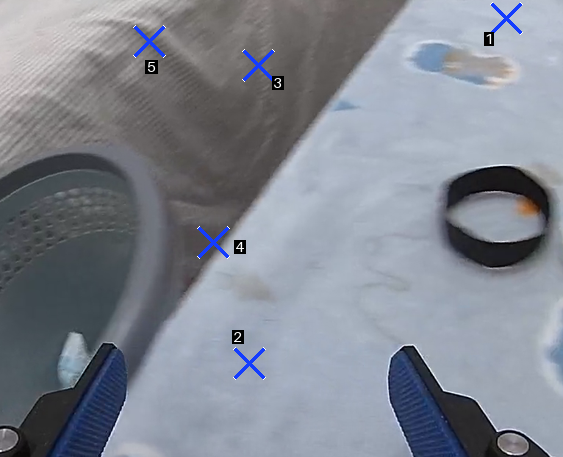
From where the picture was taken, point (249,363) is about 20.0 cm away.
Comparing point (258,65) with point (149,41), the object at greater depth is point (258,65).
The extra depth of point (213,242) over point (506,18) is 30.1 cm.
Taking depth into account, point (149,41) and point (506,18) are 36.5 cm apart.
